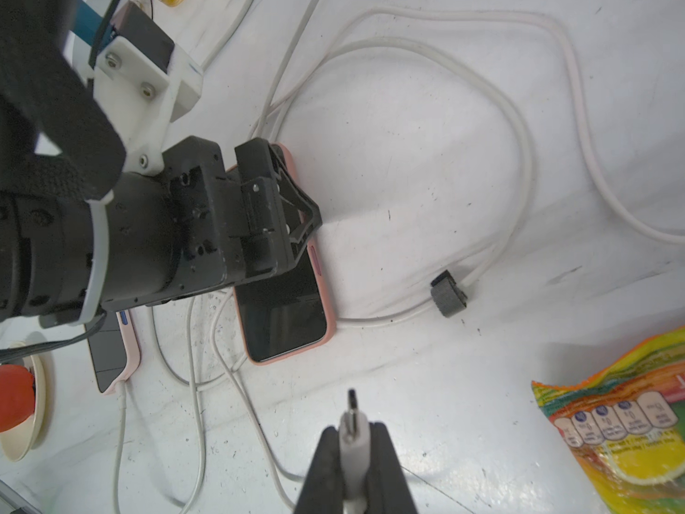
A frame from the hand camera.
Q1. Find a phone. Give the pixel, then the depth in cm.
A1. <282, 313>, 23 cm

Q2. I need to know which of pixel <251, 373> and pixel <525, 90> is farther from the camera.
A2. pixel <251, 373>

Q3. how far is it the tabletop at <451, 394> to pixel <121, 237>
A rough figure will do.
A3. 18 cm

